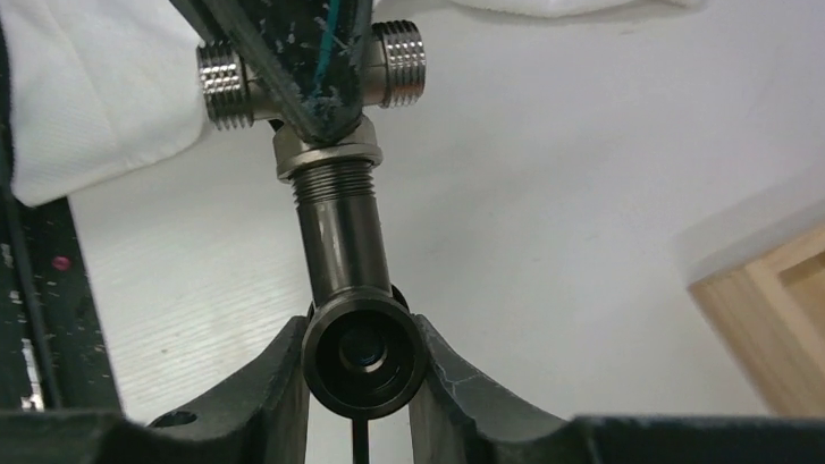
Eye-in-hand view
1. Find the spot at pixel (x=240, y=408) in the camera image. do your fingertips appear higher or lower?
Higher
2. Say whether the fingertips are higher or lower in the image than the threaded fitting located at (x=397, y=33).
Lower
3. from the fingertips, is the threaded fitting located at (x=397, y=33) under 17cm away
Yes
